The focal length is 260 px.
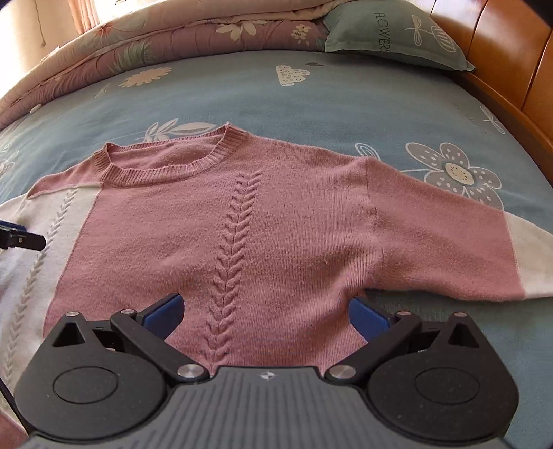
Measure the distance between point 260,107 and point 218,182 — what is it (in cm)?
17.8

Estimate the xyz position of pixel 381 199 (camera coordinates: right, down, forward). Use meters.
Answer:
(0.106, -0.036, 0.223)

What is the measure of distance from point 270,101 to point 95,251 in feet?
1.06

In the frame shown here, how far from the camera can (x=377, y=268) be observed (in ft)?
0.55

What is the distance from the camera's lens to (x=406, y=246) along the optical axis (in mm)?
185

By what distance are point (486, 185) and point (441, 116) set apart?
0.630ft

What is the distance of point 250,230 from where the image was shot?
0.21 meters

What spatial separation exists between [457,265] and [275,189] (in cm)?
18.1

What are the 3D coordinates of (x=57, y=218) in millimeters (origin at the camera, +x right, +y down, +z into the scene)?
(-263, -24, 242)

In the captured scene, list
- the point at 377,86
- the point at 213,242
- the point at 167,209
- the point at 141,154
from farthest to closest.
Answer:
the point at 377,86 → the point at 141,154 → the point at 167,209 → the point at 213,242

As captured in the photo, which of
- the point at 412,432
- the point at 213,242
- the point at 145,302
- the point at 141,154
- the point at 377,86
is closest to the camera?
the point at 412,432

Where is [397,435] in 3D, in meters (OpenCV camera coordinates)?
(0.025, 0.038, 0.034)

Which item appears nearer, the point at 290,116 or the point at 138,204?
the point at 138,204

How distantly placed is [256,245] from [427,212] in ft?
0.55

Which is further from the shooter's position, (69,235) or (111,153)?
(111,153)

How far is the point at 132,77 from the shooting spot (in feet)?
1.78

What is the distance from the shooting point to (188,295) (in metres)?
0.18

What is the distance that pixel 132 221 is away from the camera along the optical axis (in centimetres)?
22.8

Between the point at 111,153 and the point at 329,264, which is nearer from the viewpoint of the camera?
the point at 329,264

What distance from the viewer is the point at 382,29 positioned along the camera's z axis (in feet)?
1.43

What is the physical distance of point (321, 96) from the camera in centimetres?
37.7

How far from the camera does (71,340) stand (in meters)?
0.07

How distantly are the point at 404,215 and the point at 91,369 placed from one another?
24.1 cm
